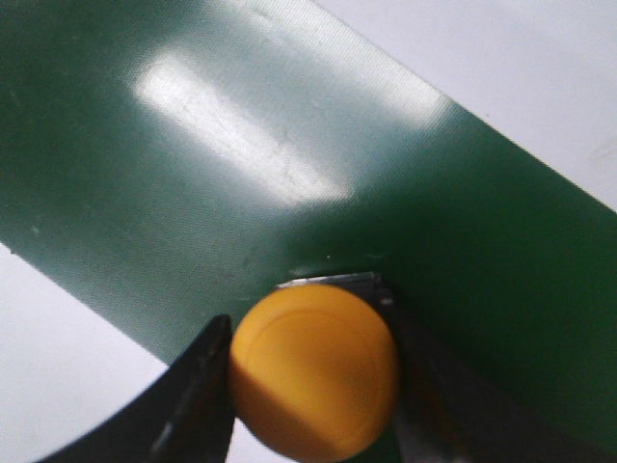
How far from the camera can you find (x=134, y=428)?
0.070 meters

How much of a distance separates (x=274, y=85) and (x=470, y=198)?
84 millimetres

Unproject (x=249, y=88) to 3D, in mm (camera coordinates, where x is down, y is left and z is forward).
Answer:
(-50, 21, 180)

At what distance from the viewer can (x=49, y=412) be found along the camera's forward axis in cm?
26.4

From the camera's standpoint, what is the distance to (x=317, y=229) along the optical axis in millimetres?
179

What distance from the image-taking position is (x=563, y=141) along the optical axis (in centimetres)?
24.2

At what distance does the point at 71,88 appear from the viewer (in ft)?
0.605

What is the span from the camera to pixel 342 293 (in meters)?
0.101

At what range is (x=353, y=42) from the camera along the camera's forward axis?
176mm

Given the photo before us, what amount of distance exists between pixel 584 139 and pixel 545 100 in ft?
0.091

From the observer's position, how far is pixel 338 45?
17.7 cm

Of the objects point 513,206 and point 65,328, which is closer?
point 513,206

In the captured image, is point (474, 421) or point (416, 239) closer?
point (474, 421)

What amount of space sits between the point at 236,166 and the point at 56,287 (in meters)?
0.148

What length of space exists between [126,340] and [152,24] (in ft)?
0.537

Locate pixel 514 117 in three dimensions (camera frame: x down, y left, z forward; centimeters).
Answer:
(-5.3, -10.7, 24.4)

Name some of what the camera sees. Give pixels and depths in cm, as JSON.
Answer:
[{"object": "yellow cap", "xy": [312, 370], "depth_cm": 9.4}]
